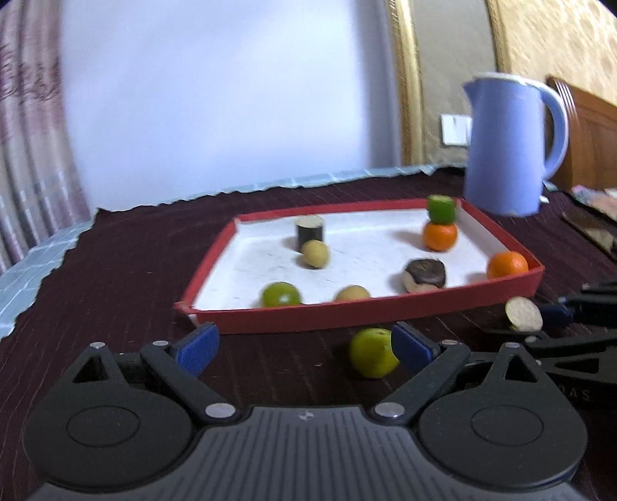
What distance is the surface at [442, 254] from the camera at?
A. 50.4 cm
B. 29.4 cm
B
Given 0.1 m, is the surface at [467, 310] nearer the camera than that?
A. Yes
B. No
B
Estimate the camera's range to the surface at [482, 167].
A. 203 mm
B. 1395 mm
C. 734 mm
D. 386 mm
D
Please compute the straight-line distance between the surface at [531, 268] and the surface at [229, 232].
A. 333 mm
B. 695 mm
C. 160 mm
A
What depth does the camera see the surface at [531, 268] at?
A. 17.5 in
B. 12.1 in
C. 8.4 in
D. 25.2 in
C
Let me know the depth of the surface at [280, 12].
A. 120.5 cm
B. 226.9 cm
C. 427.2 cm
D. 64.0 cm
D
